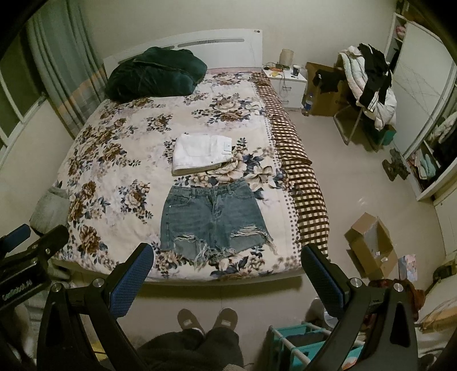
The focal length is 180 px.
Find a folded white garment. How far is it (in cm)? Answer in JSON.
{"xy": [201, 153], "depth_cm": 88.2}
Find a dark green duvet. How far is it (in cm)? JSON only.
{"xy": [156, 74], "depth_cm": 118.2}
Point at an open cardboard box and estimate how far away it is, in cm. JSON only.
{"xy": [371, 245], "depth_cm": 90.3}
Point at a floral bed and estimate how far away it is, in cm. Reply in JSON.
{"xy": [120, 160], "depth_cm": 93.4}
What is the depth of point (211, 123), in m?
1.044
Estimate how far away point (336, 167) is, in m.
1.475
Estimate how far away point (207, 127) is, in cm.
102.9
